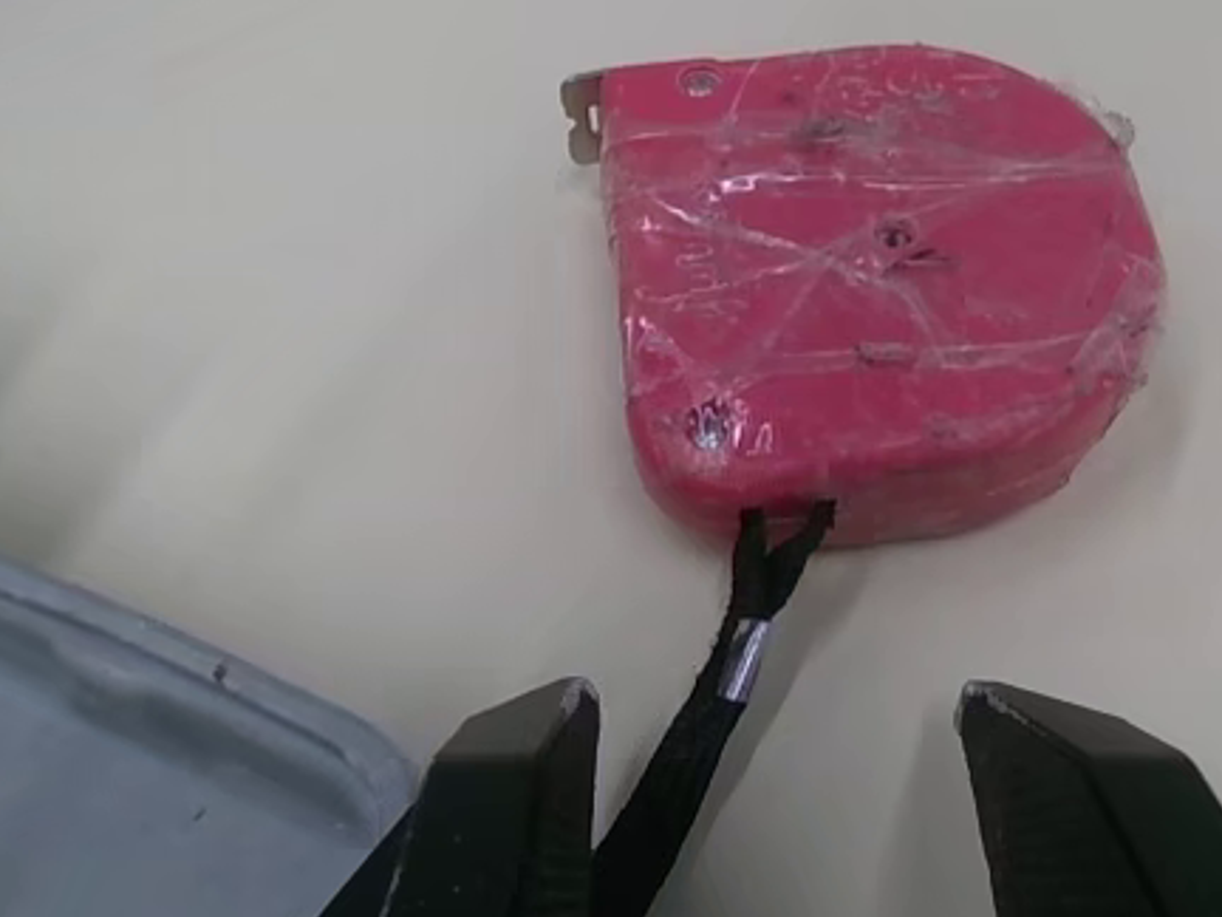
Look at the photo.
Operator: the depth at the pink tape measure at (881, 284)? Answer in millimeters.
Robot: Its depth is about 113 millimeters.
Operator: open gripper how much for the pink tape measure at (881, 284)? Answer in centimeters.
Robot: 5.6 centimeters wide.
